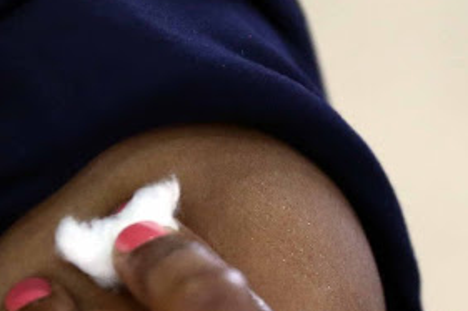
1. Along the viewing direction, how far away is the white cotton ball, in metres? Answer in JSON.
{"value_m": 0.353}
